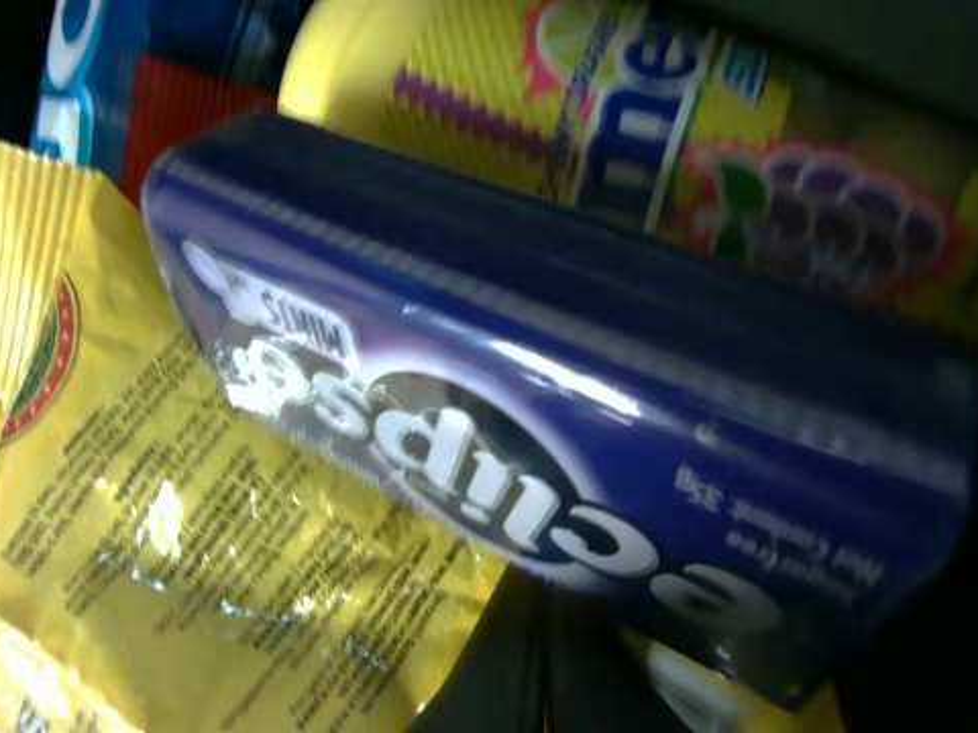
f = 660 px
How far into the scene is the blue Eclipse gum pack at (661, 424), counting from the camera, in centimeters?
5.1 cm

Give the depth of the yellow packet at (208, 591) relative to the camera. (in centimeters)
9.5 cm

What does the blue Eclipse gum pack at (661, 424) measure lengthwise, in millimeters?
78 mm

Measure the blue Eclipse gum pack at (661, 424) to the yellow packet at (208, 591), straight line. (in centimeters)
7.8 cm

